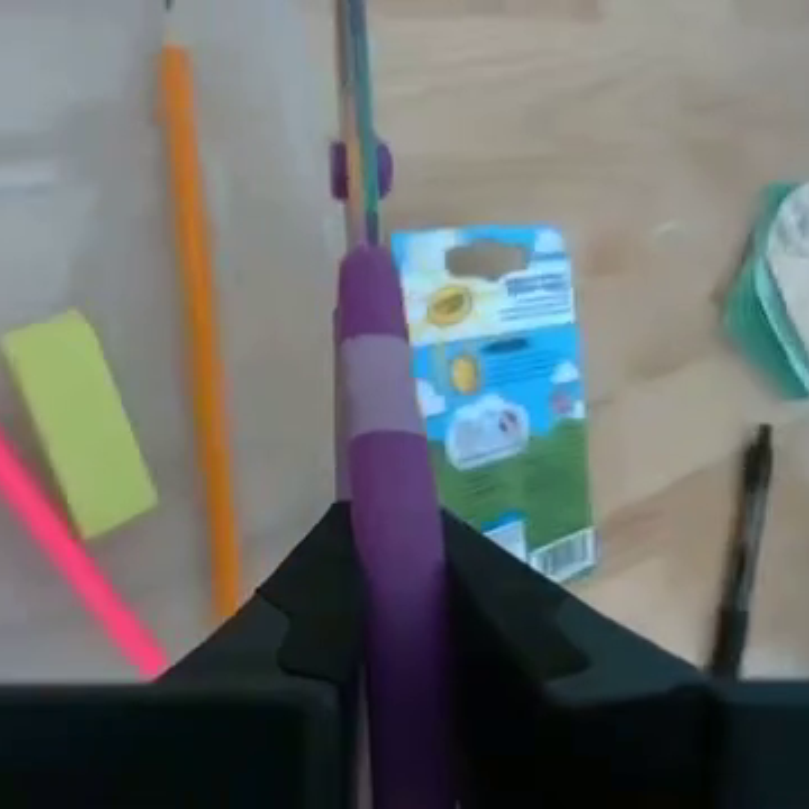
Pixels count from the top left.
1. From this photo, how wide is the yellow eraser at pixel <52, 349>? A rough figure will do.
Roughly 2 cm.
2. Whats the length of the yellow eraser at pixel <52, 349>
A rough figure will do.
Somewhere around 5 cm.
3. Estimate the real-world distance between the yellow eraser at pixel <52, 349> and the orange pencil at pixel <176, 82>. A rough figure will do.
About 7 cm, straight-line.
